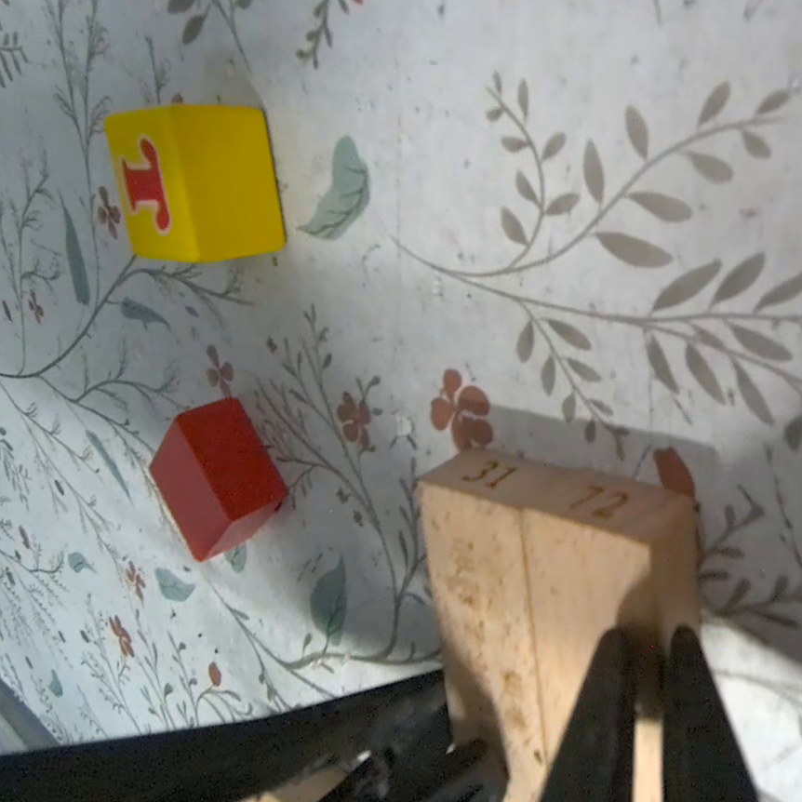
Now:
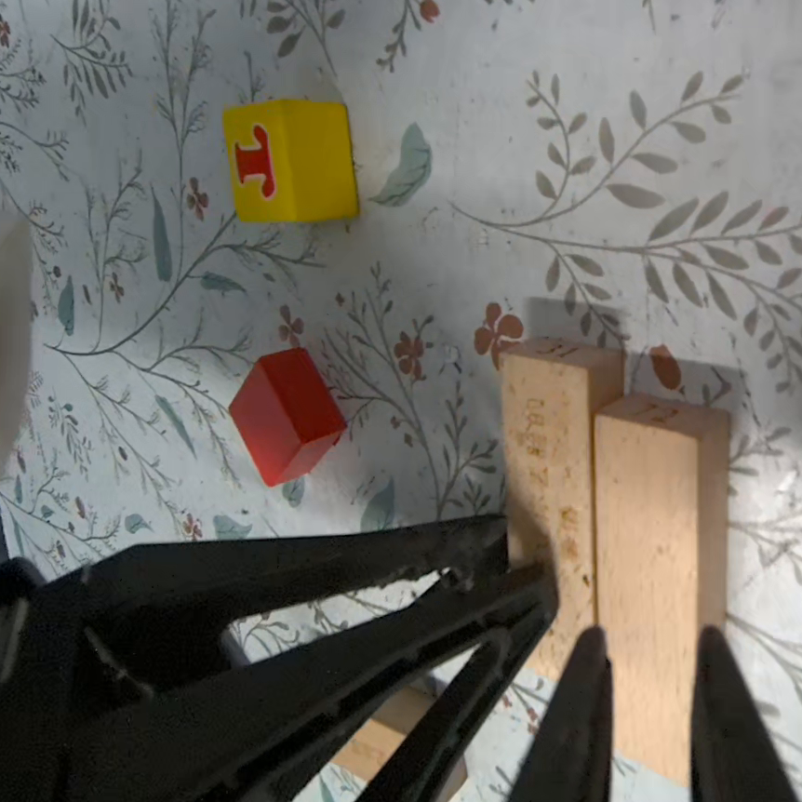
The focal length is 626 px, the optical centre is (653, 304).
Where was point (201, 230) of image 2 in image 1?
[115, 249]
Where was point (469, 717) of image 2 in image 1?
out of view
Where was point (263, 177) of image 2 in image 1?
[156, 204]
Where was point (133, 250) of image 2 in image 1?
[48, 266]
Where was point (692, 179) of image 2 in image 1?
[713, 232]
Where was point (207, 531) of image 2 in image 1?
[150, 583]
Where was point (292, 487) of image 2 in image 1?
[233, 553]
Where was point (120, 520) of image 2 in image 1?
[64, 557]
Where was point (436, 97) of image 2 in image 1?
[372, 103]
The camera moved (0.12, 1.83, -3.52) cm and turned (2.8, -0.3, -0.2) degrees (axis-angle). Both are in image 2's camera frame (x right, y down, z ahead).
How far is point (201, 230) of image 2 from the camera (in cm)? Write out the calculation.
In image 1: (115, 249)
Lens distortion: small
Corrected for the turn = (115, 249) rotated by (-2.8, 0.3, 0.2) degrees = (122, 278)
Parallax in x = 122 − 201 = -79 px
Pixels from centre = 122 − 653 = -531 px
Depth = (focal length × move right − pixels from centre × move ahead) ÷ parallax = (626 × 0.12 − (-531) × (-3.52)) ÷ (-79) = (75.12 − 1869.12) ÷ (-79) = -1794 ÷ (-79) = 22.7 cm
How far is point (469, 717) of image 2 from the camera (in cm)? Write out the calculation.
In image 1: out of view, so can't triangulate
Depth by eye ≈ 13.4 cm
